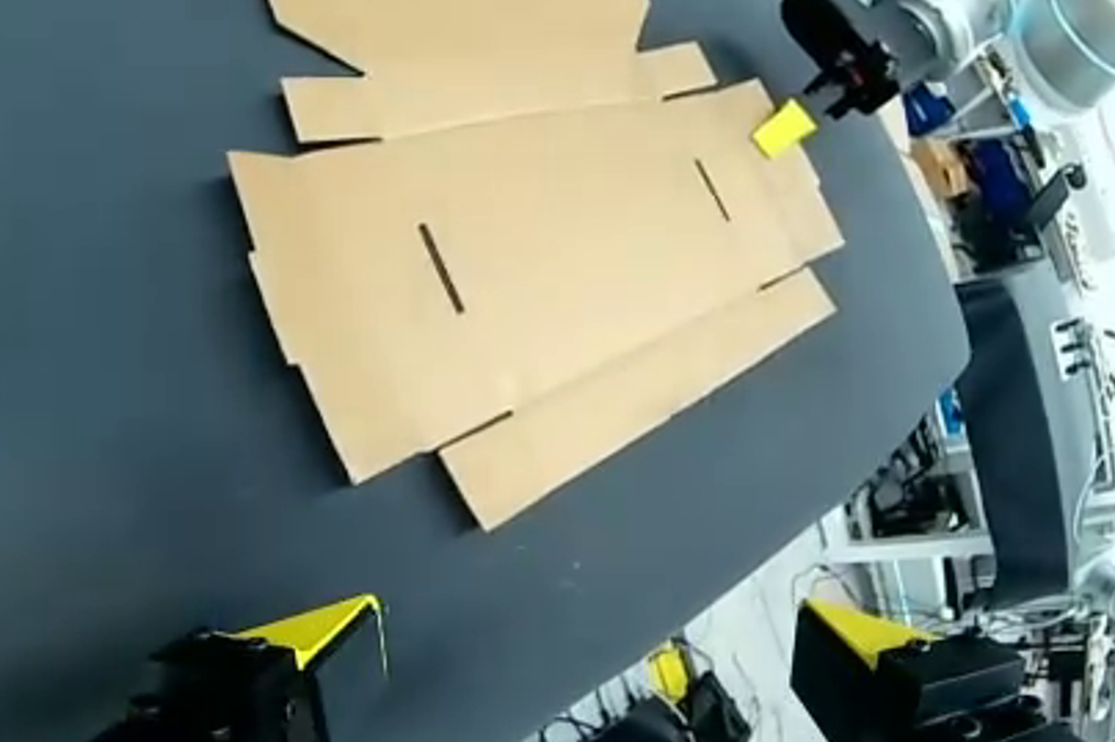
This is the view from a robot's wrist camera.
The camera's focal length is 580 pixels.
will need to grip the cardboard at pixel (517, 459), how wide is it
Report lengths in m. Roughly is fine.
Roughly 0.04 m.
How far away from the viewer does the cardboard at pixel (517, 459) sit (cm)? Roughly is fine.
Roughly 24 cm.
